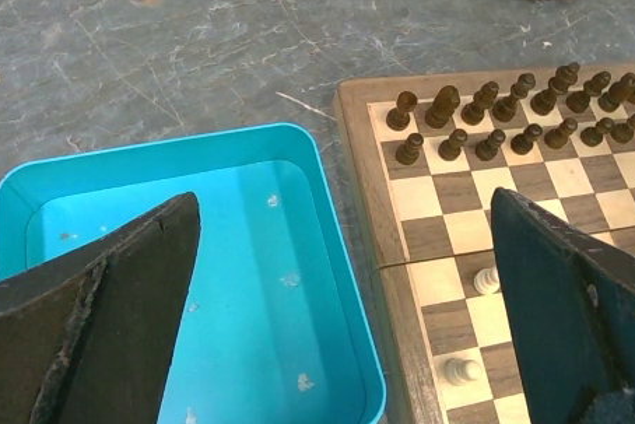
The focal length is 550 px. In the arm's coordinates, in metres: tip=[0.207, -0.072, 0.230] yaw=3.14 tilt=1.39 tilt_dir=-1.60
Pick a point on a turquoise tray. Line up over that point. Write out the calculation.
Turquoise tray: pixel (276, 377)
Spot straight below the gripper: (287, 342)
Error right in the image ≈ -0.005 m
Error up in the image ≈ -0.020 m
Image right, in the arm's axes = (cos(yaw), sin(yaw)) = (cos(3.14), sin(3.14)) = (-1.000, 0.002)
Image up, in the arm's axes = (-sin(yaw), cos(yaw)) = (-0.002, -1.000)
Move = error right × image right + error up × image up = -0.005 × (-1.000, 0.002) + (-0.020) × (-0.002, -1.000) = (0.005, 0.020) m
New position = tip + move = (0.207, -0.072) + (0.005, 0.020) = (0.212, -0.052) m
Length of the move = √(0.005² + 0.020²) = 0.021 m
Lined up before the move (within 0.02 m)? 0.021 ≥ 0.02, so no
